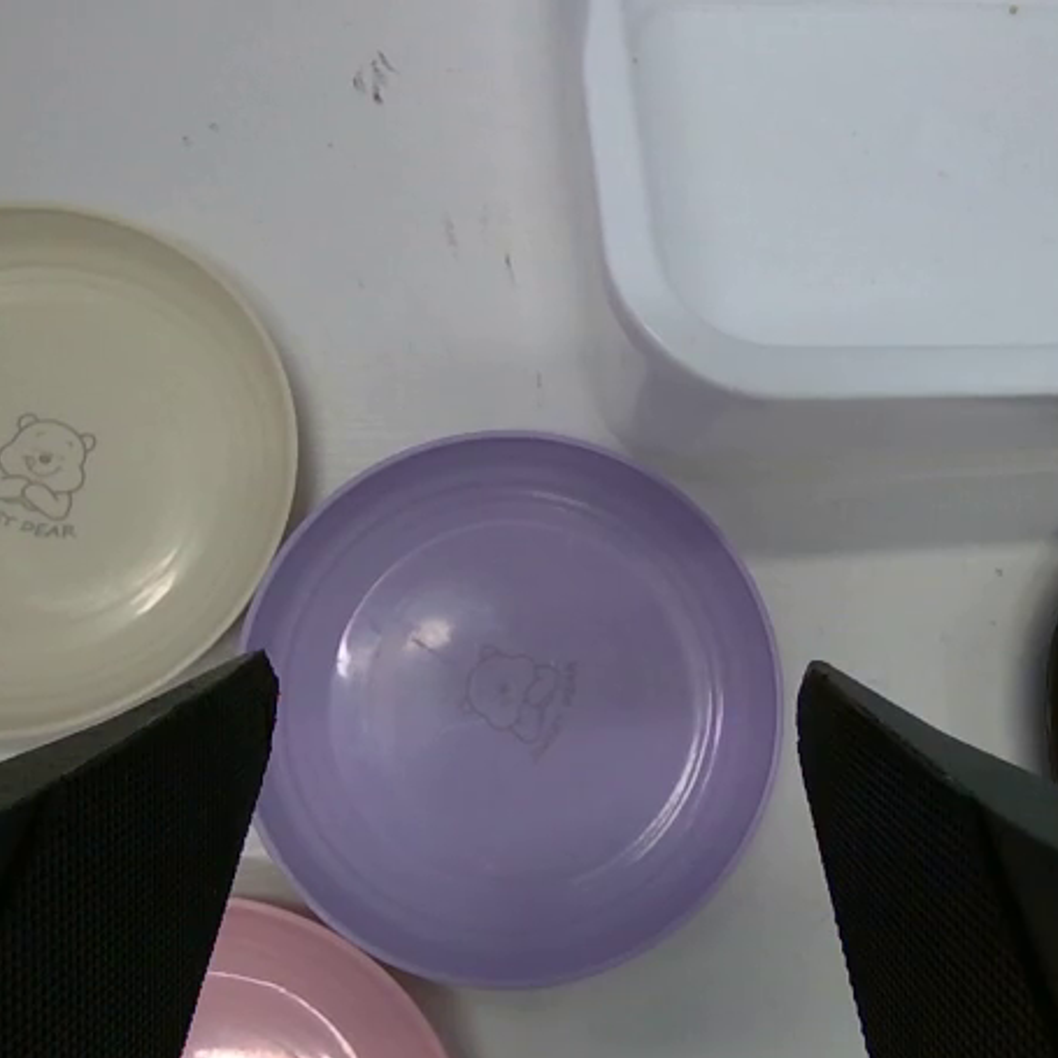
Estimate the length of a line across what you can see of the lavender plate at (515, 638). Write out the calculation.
True span ≈ 20.1 cm
Edge pixels: (495, 436), (537, 983)
Apparent span = √((537 − 495)² + (983 − 436)²) = 549 px
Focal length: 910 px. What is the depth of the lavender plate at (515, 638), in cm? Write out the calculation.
Distance from the camera = focal length × true span / apparent span = 910 × 20.1 / 549 = 33.3 cm
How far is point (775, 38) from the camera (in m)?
0.427
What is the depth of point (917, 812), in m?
0.098
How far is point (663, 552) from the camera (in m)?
0.361
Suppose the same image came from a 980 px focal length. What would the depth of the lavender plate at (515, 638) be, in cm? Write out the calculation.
Distance from the camera = focal length × true span / apparent span = 980 × 20.1 / 549 = 35.9 cm
